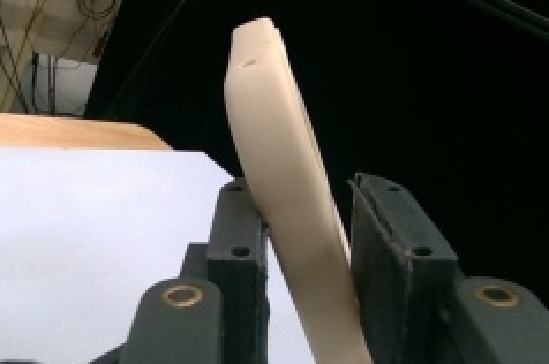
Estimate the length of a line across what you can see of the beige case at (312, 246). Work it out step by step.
True size ≈ 1.4 cm
Edges: (277, 257), (345, 236)
Apparent size = √((345 - 277)² + (257 - 236)²) = 71 px
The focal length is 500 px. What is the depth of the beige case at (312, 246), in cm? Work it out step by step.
Distance = focal length × true size / apparent size = 500 × 1.4 / 71 = 9.9 cm
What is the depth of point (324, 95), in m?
1.327
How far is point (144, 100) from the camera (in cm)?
150.0
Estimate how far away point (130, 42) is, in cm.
141.3
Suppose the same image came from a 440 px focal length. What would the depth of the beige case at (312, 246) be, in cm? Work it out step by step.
Distance = focal length × true size / apparent size = 440 × 1.4 / 71 = 8.7 cm
